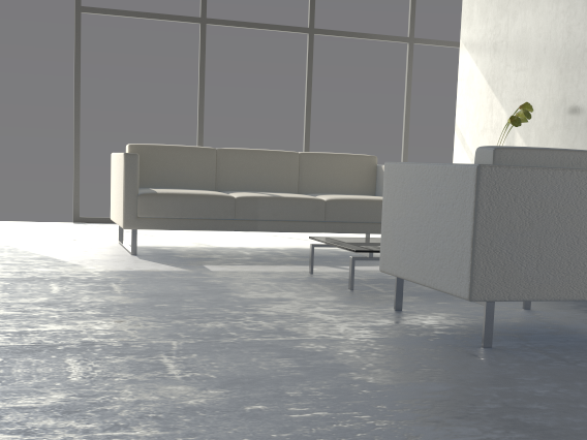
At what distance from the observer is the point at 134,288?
402cm

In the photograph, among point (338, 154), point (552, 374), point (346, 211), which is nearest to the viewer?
point (552, 374)

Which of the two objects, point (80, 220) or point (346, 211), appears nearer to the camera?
point (346, 211)

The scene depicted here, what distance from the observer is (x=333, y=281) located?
178 inches

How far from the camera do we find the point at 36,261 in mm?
4886

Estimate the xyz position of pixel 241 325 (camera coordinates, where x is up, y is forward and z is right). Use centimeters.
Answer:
(-37, 320, -18)

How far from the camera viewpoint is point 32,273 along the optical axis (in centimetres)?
442

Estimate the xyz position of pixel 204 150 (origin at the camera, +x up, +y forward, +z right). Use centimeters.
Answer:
(45, 606, -58)

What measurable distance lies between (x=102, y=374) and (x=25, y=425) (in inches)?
19.0

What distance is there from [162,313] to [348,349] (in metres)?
0.86

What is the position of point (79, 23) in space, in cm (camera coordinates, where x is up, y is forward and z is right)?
(159, 768, -174)

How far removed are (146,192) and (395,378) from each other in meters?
3.20

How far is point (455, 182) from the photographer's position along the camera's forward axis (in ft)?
9.91

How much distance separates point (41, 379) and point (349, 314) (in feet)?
4.83

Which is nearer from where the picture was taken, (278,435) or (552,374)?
(278,435)

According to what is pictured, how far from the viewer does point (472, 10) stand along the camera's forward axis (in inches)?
288

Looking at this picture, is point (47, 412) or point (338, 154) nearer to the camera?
point (47, 412)

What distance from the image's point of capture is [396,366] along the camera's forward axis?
2.62m

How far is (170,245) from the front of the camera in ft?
20.1

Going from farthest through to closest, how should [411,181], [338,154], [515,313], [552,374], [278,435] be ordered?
[338,154]
[515,313]
[411,181]
[552,374]
[278,435]

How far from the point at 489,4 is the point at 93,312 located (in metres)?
4.74

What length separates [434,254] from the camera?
124 inches

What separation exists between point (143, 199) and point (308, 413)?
136 inches
